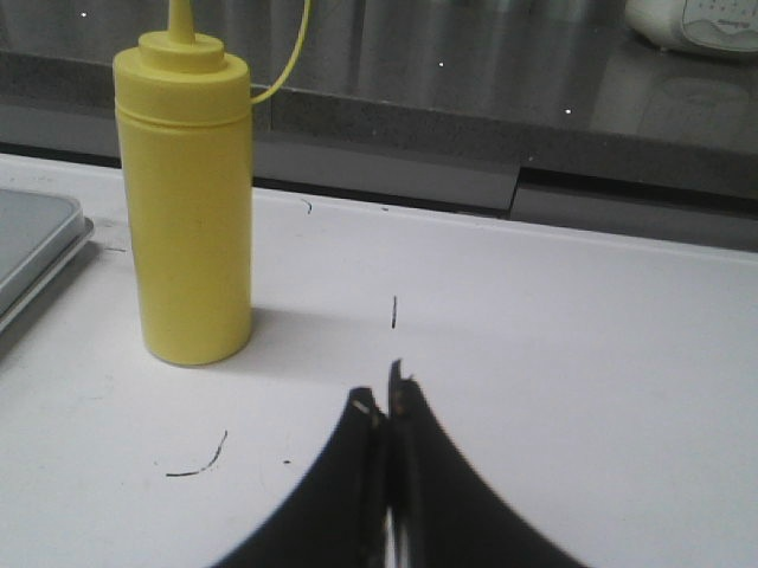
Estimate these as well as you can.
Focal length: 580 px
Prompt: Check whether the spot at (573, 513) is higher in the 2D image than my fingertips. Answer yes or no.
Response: no

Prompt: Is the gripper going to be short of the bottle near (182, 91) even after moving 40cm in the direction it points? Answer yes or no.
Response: no

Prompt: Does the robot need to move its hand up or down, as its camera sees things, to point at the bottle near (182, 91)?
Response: up

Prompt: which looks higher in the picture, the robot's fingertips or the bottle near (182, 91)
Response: the bottle near (182, 91)

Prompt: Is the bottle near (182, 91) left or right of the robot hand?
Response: left

